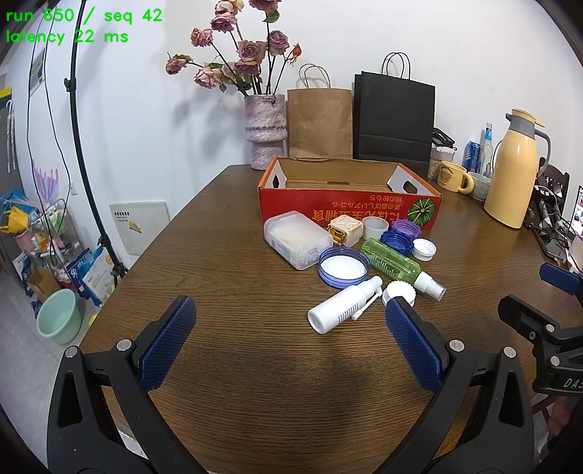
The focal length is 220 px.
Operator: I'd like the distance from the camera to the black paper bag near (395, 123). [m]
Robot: 0.564 m
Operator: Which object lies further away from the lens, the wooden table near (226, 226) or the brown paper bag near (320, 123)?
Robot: the brown paper bag
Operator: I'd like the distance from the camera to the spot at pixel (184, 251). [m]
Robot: 0.326 m
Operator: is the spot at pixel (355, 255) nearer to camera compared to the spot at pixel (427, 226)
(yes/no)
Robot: yes
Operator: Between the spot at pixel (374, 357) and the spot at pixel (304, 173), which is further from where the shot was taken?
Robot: the spot at pixel (304, 173)
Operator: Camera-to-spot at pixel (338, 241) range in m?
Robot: 0.330 m
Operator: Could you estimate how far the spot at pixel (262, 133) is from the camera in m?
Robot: 0.602 m
